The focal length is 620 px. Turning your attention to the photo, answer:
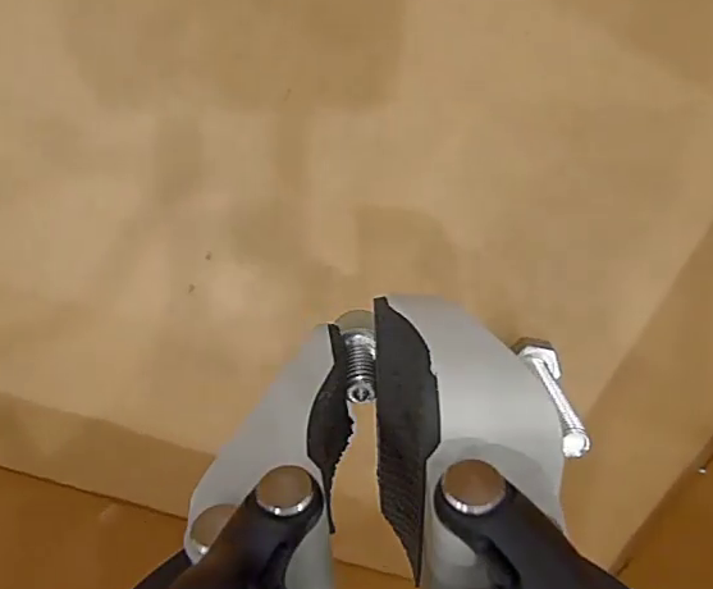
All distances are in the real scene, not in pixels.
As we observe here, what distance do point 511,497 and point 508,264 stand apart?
79 mm

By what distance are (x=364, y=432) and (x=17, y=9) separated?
125mm

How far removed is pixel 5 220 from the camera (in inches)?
5.91

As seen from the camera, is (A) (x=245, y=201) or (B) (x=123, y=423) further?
(B) (x=123, y=423)

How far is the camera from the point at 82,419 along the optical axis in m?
0.17

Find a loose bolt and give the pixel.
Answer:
(558, 402)

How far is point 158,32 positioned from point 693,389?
15.9cm

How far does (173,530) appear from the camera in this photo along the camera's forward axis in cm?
17.7

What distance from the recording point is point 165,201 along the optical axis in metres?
0.15

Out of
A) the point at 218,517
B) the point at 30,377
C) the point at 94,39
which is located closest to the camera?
the point at 218,517

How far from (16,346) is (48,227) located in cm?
3.4

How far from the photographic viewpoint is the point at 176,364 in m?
0.16

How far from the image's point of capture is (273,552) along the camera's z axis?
0.08 meters

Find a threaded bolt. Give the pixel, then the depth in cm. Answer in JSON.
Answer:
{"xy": [356, 370], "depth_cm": 12.5}

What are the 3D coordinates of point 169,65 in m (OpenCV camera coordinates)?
(-0.040, -0.048, 0.137)

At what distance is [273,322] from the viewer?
6.24 inches

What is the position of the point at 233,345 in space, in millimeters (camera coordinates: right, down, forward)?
(-33, 13, 161)

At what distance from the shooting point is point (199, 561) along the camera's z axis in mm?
78

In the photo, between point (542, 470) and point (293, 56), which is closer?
point (542, 470)
